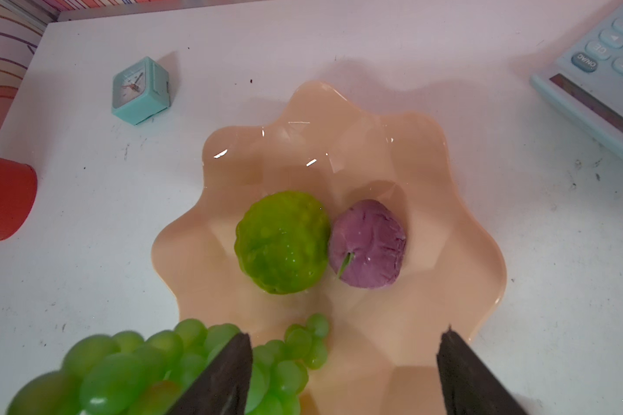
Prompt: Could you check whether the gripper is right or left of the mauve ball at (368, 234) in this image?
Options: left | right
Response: left

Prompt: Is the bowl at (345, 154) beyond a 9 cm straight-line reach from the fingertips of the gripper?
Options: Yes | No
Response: Yes

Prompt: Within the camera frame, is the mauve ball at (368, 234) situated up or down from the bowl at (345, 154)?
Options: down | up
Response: down

